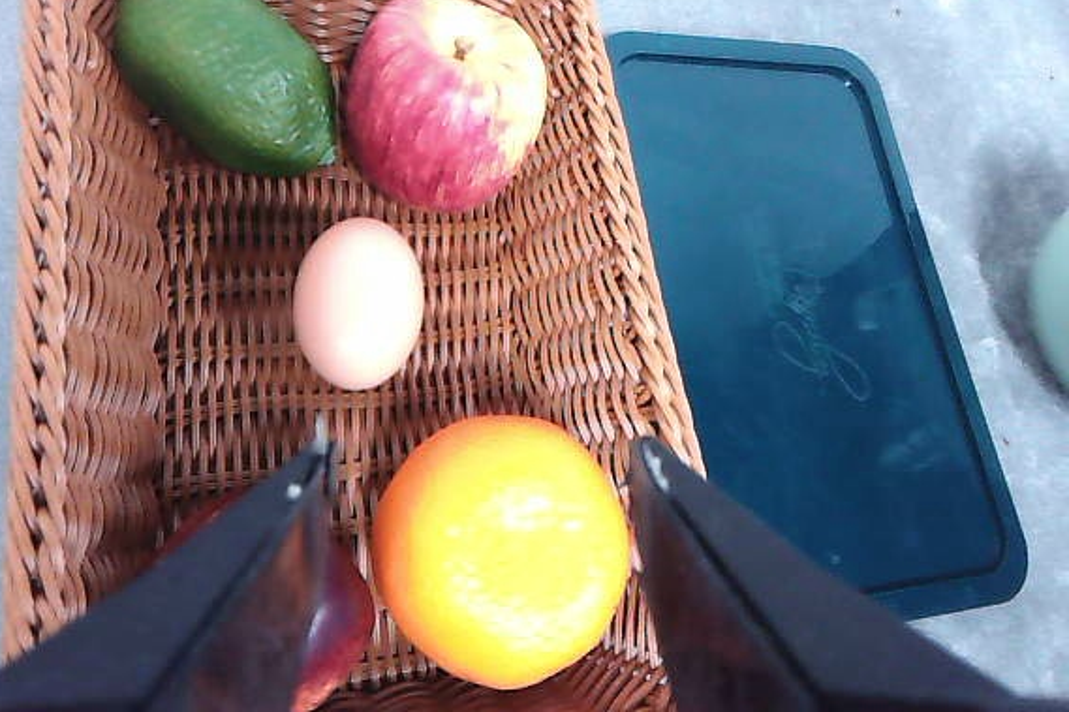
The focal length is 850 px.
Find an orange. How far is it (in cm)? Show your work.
Position in the image: (502, 549)
Edge pixels: (436, 435), (570, 666)
Span in the image = sqrt((570 - 436)**2 + (666 - 435)**2) = 267 px
Actual span ~ 7.5 cm
Distance from the camera = focal length * actual span / span in the image = 850 * 7.5 / 267 = 23.9 cm
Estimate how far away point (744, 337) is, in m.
0.373
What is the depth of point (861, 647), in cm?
7.5
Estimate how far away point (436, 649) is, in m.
0.241
